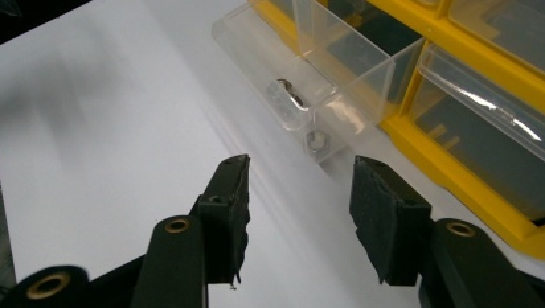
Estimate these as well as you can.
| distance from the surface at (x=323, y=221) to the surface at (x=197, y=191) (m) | 0.121 |
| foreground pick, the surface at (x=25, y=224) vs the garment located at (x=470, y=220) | Not in view |
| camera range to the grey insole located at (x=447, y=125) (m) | Not found |
